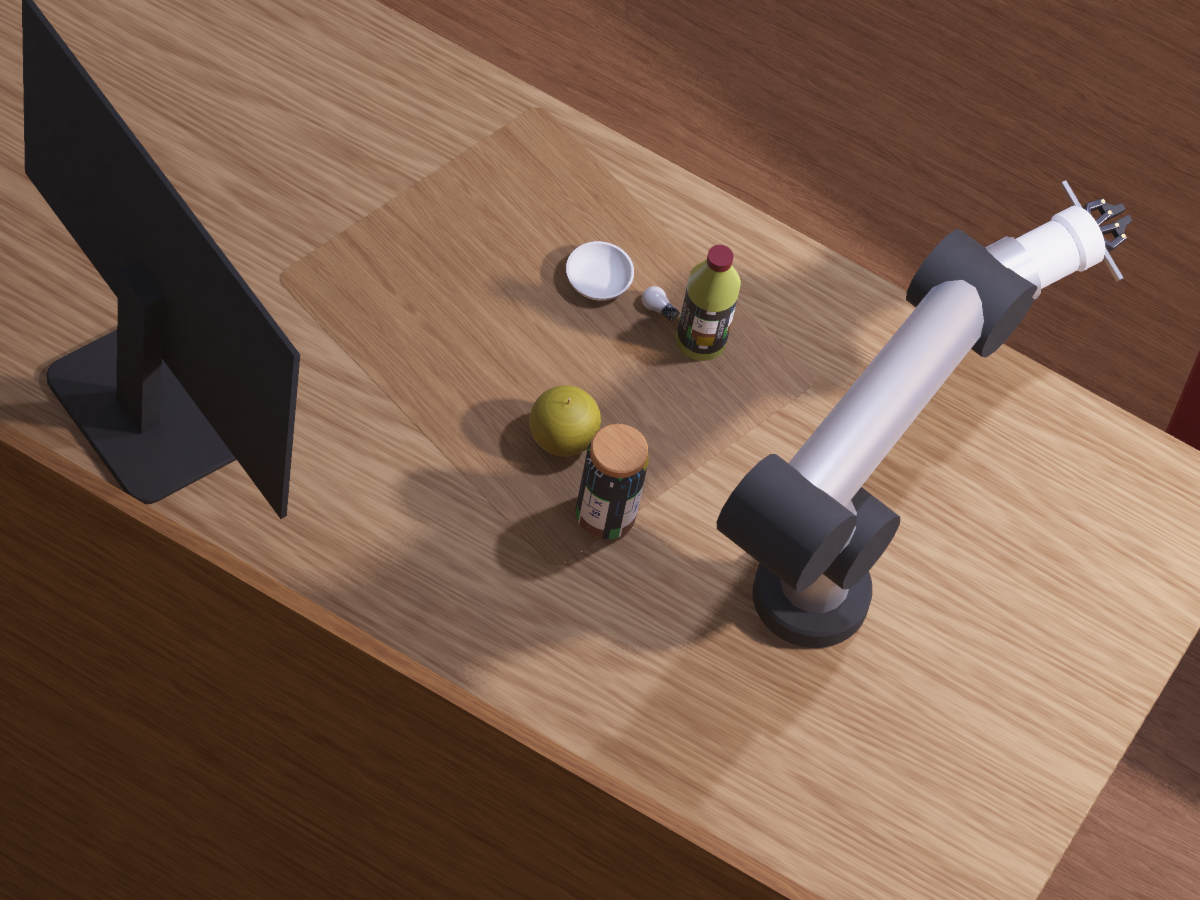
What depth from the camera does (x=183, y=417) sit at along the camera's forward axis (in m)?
4.924

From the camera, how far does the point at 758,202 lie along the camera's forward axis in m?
6.301

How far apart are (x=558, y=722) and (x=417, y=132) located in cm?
81.8

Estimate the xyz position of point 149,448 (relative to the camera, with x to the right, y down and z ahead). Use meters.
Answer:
(-0.518, -0.002, 4.898)

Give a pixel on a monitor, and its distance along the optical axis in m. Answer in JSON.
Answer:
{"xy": [175, 290], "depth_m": 4.647}

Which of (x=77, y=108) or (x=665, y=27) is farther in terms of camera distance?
(x=665, y=27)

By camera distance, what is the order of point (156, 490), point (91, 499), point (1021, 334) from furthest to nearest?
point (1021, 334)
point (156, 490)
point (91, 499)

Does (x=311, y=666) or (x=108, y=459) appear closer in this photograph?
(x=311, y=666)

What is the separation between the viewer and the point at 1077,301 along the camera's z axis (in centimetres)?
626.9

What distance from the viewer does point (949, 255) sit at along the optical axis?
15.959 ft

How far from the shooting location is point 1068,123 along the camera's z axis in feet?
21.118

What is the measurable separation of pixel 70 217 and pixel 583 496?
26.18 inches

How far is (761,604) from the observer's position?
4.854 metres

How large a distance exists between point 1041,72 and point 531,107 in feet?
4.862

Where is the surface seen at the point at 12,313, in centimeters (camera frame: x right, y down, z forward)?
(-68.8, -16.0, 498.4)

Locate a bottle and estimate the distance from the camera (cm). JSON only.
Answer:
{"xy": [708, 306], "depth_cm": 495.1}

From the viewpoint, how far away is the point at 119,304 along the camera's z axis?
186.99 inches

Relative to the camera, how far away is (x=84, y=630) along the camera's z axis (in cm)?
476.9

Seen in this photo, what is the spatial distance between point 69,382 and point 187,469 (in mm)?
179
